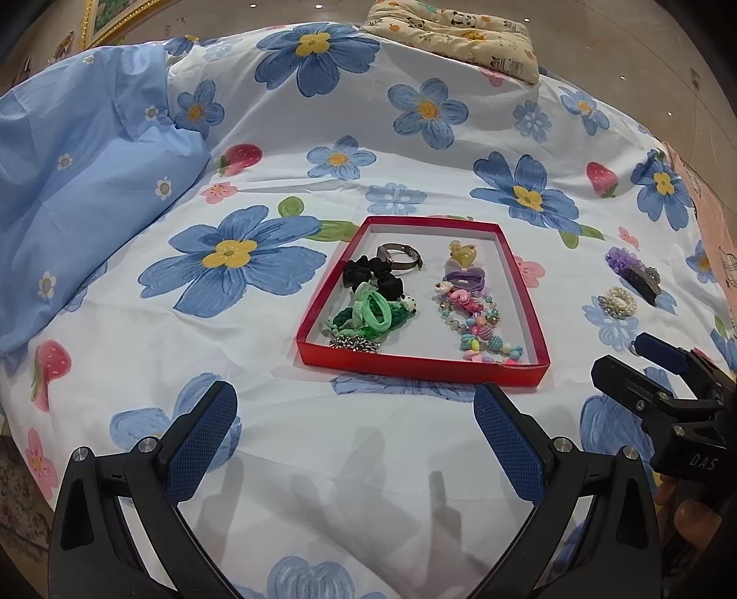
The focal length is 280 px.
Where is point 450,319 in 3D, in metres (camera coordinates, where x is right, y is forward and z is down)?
(0.095, 0.272, 0.016)

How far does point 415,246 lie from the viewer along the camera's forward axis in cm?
40.0

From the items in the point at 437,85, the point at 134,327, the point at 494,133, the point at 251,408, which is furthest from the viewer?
the point at 494,133

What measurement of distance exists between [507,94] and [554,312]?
54.6cm

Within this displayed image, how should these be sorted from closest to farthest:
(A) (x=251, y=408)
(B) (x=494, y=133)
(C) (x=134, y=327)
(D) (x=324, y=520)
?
(D) (x=324, y=520), (A) (x=251, y=408), (C) (x=134, y=327), (B) (x=494, y=133)

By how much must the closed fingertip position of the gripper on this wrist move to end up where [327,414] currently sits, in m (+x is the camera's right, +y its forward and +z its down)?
(-0.016, 0.030, 0.031)

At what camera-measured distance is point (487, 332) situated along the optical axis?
23.9 centimetres

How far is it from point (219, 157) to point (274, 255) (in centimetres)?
42.3

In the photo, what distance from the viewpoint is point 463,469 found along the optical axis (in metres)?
0.13

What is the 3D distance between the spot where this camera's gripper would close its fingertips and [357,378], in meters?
0.10

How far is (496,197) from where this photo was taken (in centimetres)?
51.0

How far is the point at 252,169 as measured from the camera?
56.0cm

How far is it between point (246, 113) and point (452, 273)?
589 mm

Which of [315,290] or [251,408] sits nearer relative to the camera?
[251,408]

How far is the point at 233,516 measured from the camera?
10.9 centimetres

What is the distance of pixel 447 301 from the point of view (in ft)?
0.96

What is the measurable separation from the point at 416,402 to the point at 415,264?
8.75 inches

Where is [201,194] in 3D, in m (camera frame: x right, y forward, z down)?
(-0.328, 0.512, -0.233)

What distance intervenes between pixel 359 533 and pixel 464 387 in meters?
0.14

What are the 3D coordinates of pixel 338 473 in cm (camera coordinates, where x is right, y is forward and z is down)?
(-0.8, 12.8, 8.8)

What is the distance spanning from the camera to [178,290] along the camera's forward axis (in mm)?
318

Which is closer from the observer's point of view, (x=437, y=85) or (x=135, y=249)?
(x=135, y=249)

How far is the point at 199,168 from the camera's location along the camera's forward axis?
55.3 centimetres

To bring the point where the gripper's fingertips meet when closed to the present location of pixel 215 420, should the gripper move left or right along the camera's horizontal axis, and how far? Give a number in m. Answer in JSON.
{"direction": "left", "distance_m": 0.050}

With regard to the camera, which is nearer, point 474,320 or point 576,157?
point 474,320

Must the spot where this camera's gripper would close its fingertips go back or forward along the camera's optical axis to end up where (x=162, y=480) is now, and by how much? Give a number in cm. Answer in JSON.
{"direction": "back", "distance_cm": 7.8}

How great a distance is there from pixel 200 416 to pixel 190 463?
0.67 inches
